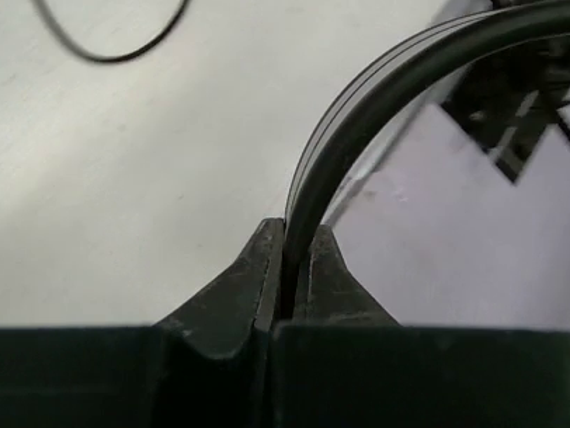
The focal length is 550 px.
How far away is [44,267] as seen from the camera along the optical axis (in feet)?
1.247

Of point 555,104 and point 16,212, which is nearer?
point 16,212

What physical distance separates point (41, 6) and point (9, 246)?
171 millimetres

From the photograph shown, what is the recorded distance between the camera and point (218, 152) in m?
0.427

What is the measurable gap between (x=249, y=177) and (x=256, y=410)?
0.366 metres

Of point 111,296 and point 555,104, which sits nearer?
point 111,296

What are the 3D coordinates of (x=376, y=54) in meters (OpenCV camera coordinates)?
(0.083, -0.144, 0.484)

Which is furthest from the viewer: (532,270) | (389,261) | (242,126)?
(532,270)

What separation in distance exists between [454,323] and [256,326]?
43.5 centimetres

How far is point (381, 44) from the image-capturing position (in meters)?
0.487

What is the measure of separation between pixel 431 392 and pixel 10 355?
2.6cm

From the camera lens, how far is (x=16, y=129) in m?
0.381

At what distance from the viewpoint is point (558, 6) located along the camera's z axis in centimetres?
10.6

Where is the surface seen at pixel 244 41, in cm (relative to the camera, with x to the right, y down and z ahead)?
(-3.2, -14.1, 44.3)

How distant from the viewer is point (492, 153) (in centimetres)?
51.7

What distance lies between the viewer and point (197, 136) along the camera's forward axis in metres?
0.423

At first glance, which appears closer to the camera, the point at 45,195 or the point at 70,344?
the point at 70,344

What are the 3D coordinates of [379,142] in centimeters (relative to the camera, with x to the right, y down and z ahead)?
(8.3, -6.3, 47.5)

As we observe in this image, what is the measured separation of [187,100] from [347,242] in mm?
171

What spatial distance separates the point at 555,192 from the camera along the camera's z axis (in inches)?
21.31

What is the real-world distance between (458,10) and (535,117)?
0.445ft

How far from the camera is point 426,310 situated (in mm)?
474

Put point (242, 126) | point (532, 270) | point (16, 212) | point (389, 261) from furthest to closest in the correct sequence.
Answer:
point (532, 270), point (389, 261), point (242, 126), point (16, 212)
